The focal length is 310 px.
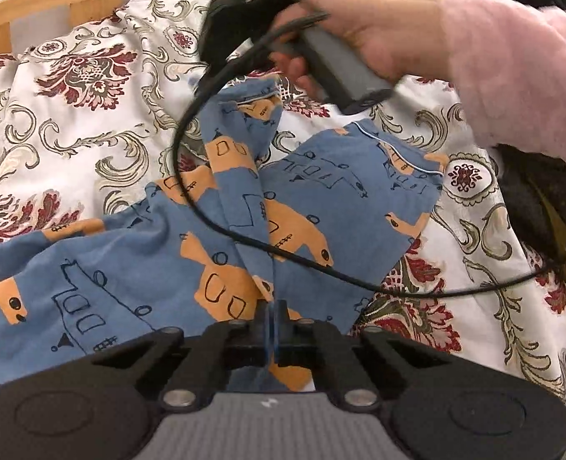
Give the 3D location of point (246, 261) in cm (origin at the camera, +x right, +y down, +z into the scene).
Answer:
(-2.1, 1.8, 17.8)

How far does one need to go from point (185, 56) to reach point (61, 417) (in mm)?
496

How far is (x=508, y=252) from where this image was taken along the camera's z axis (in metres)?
0.229

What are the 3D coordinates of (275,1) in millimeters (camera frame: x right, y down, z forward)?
(-4, -188, 205)

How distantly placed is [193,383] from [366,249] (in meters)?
0.189

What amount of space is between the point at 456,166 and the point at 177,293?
31.8 cm

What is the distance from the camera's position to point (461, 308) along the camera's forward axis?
0.206m

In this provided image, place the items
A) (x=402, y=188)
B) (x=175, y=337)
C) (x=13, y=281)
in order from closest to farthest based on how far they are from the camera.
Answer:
(x=175, y=337)
(x=13, y=281)
(x=402, y=188)

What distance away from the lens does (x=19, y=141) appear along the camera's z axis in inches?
9.67

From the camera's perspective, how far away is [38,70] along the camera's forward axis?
1.019 ft

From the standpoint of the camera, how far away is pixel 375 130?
35.6 centimetres

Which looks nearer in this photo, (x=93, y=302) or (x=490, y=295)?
(x=93, y=302)

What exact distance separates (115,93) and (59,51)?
8.91 inches

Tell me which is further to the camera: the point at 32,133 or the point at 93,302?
the point at 32,133

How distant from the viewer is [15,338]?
121 mm

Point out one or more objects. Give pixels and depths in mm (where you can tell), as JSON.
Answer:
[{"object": "cable", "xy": [306, 262]}, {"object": "flowered bedspread", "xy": [38, 119], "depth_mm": 269}]

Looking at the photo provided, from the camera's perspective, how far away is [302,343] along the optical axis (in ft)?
0.316

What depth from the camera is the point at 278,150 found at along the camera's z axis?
31.4 cm
